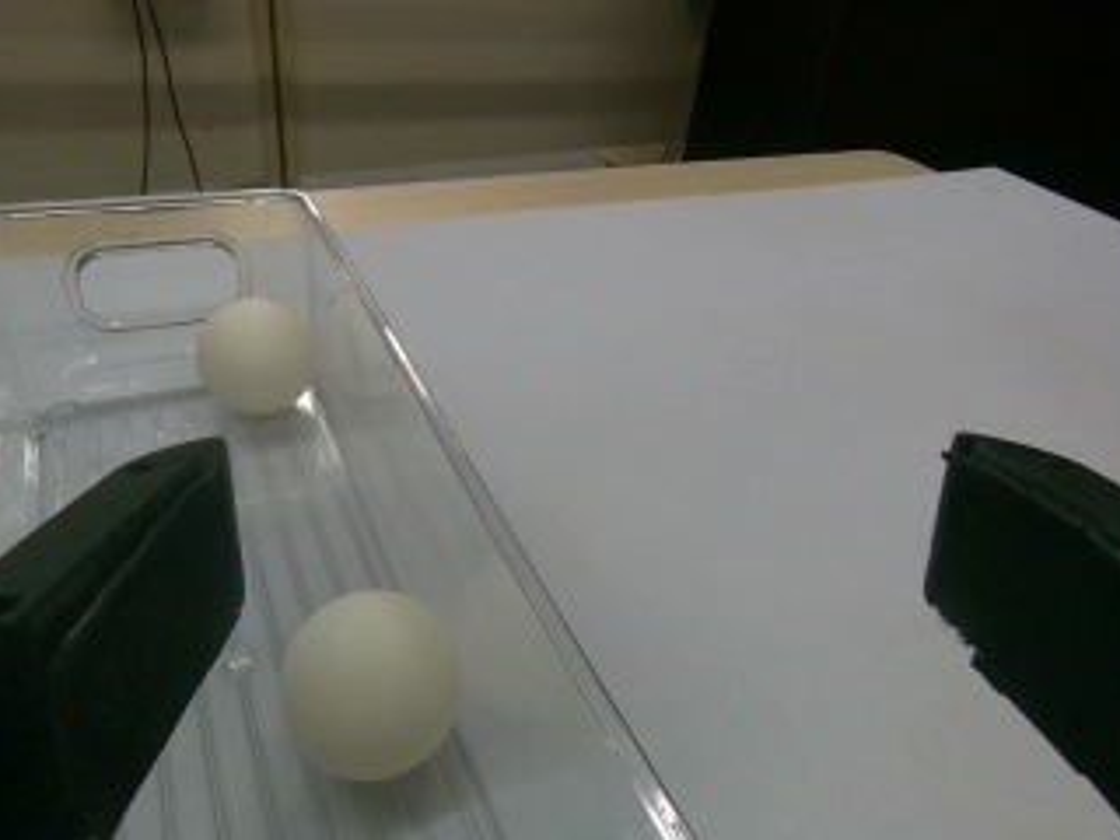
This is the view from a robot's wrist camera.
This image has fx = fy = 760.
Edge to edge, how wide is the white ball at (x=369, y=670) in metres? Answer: approx. 0.038 metres
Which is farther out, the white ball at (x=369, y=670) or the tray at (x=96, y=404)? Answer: the tray
